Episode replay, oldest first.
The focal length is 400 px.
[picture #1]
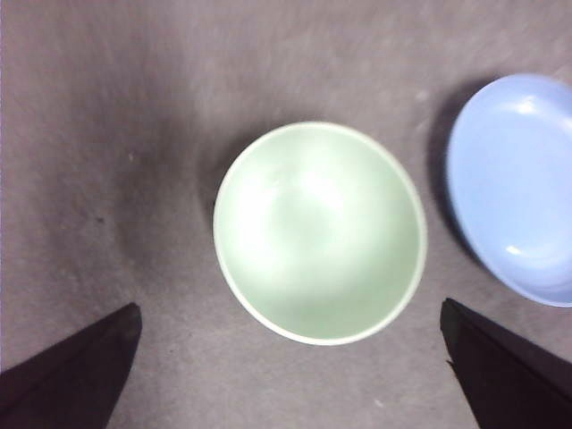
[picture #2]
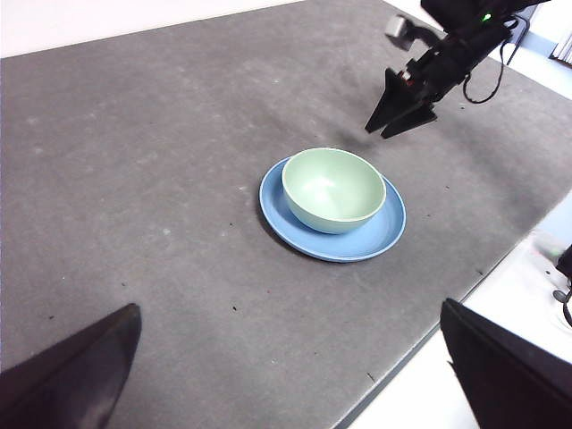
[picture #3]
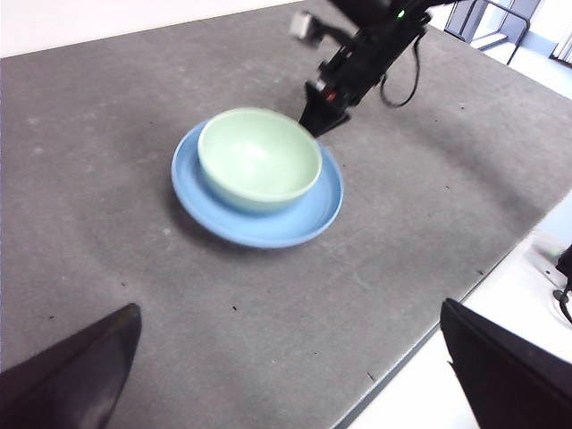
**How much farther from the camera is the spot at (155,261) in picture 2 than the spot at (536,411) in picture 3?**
388mm.

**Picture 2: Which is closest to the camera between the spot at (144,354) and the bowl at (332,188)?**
The spot at (144,354).

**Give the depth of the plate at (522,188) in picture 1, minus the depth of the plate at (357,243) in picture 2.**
-169mm.

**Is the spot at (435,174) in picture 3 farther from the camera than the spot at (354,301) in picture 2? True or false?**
True.

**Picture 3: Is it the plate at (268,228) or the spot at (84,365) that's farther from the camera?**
The plate at (268,228).

